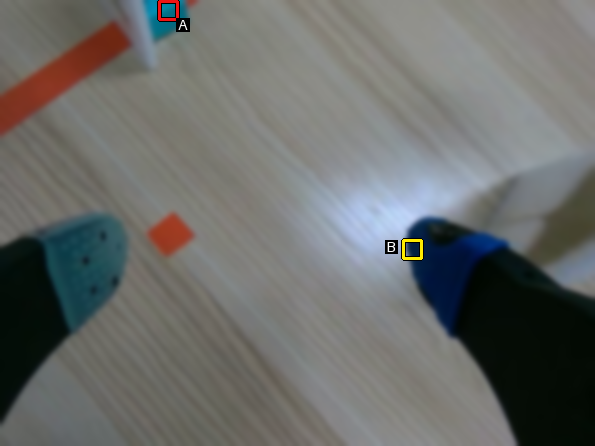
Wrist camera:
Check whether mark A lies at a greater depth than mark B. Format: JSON {"result": true}
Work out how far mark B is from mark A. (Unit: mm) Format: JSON {"result_mm": 199}
